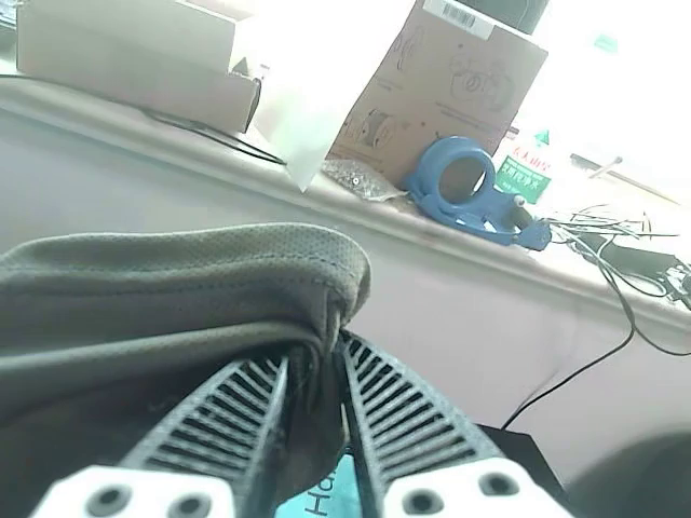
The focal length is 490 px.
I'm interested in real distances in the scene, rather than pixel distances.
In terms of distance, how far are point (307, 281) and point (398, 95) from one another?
38.3 cm

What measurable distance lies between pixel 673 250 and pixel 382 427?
2.029 ft

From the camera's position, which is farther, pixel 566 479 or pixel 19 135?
pixel 566 479

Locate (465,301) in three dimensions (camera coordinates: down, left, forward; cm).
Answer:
(5.2, -13.3, 52.2)

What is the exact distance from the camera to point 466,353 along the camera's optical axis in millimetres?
564

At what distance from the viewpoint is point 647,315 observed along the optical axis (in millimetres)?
533

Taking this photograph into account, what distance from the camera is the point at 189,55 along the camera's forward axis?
0.392 m

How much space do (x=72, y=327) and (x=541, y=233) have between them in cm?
44.7

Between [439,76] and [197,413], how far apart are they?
0.432 m

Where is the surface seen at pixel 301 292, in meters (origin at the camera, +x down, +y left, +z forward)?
(0.010, 0.010, 0.124)

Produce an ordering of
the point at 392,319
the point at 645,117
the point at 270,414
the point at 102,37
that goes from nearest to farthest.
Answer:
the point at 270,414 < the point at 102,37 < the point at 392,319 < the point at 645,117

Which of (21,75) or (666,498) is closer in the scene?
(21,75)

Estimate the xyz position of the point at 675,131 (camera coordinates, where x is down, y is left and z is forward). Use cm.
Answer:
(-20.7, -56.8, 83.3)

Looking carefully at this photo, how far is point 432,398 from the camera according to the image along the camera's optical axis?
9.7 cm

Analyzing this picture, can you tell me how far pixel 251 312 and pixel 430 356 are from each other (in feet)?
1.518

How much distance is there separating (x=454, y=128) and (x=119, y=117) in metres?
0.304

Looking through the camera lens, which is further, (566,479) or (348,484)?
(566,479)

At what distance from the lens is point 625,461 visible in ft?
2.169

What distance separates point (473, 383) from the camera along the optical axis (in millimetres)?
594

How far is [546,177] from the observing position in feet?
1.721

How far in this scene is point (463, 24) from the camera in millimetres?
439

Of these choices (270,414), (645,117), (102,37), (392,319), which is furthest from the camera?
(645,117)

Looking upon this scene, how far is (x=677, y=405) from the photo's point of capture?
61.2 centimetres
